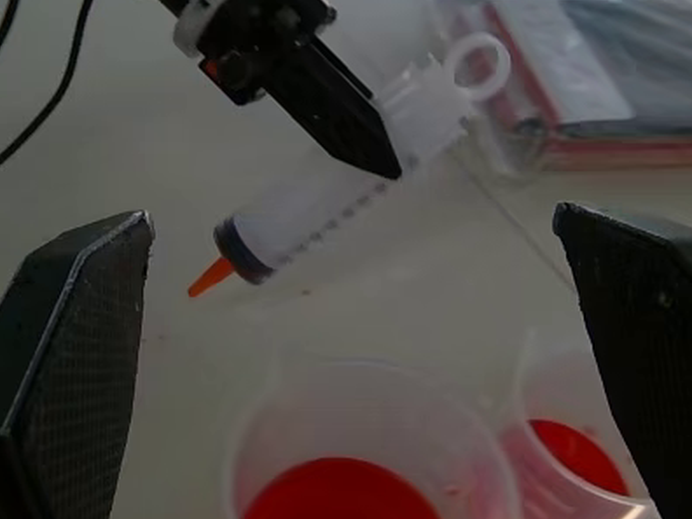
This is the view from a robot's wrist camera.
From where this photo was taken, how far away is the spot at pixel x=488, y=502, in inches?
10.2 inches

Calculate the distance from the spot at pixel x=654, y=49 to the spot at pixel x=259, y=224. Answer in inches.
16.1 inches

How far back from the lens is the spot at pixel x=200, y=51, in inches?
11.1 inches

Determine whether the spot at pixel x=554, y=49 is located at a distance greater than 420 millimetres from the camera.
yes

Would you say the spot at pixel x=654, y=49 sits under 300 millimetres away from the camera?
no

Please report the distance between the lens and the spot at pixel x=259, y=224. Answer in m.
0.319 metres

